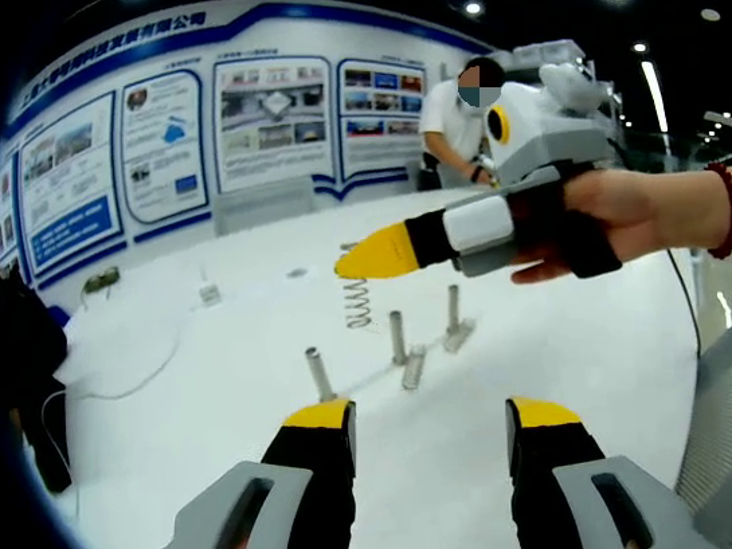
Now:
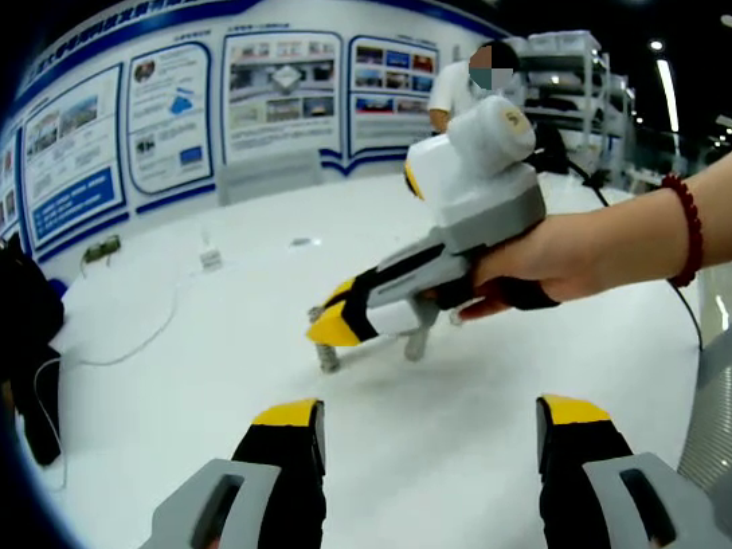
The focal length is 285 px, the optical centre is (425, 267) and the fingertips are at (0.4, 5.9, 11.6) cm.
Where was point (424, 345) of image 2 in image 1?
[419, 375]
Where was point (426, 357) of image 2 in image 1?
[422, 385]
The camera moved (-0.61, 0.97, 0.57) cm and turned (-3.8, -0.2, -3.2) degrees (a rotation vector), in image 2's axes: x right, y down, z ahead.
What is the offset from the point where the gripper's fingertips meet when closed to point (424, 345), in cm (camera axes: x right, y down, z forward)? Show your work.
Match in image 1: (419, 375)
Lens distortion: small
Without the rotation = (419, 375) rotated by (3.8, 0.2, 3.2) degrees = (415, 353)
Parallax in x = 415 - 424 = -9 px, too small to triangulate
Depth by eye ≈ 25.7 cm
Right of the camera ≈ -0.1 cm
Down from the camera ≈ 7.3 cm
From the fingertips = (right, down, depth) - fingertips = (-0.1, 7.3, 25.7) - (0.4, 5.9, 11.6) = (-0.5, 1.4, 14.1) cm
Is that point where the fingertips would close? no
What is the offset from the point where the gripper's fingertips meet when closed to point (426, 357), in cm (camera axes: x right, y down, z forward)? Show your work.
Match in image 1: (422, 385)
Lens distortion: small
Without the rotation = (422, 385) rotated by (3.8, 0.2, 3.2) degrees = (417, 363)
Parallax in x = 417 - 426 = -9 px, too small to triangulate
Depth by eye ≈ 24.6 cm
Right of the camera ≈ 0.1 cm
Down from the camera ≈ 8.1 cm
From the fingertips = (right, down, depth) - fingertips = (0.1, 8.1, 24.6) - (0.4, 5.9, 11.6) = (-0.3, 2.2, 13.0) cm
Is that point where the fingertips would close? no
